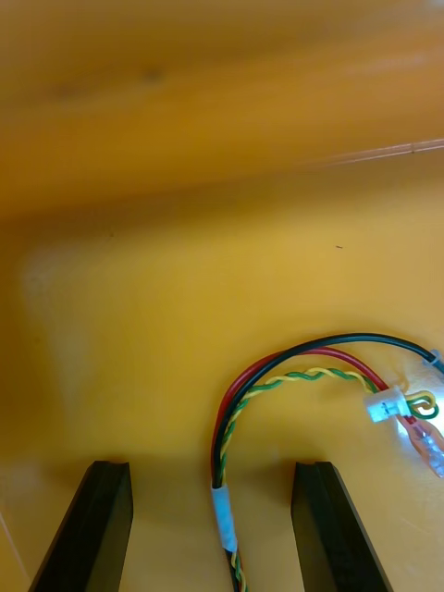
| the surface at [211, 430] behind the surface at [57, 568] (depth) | 2.7 centimeters |
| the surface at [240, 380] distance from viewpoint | 9.2 centimeters |
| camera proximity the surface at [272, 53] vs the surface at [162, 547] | the surface at [272, 53] |
